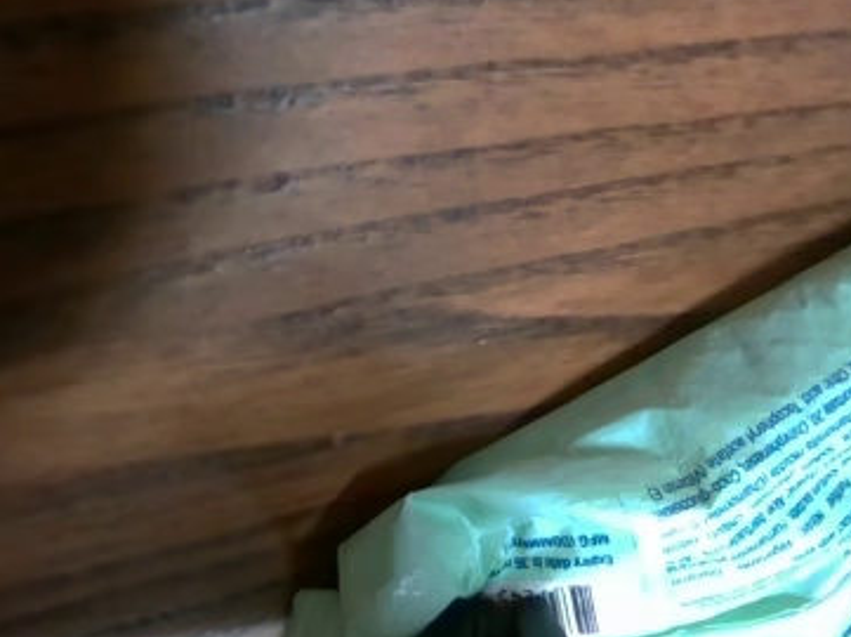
(1) If the barcode were pushed straight toward the packet at x=727, y=513, which way would it move from the camera's view, left or right?
Solution: right
(2) A curtain drawn sideways across the camera's view hides the barcode sooner than the packet at x=727, y=513. Was it drawn from the right or left?
Solution: left
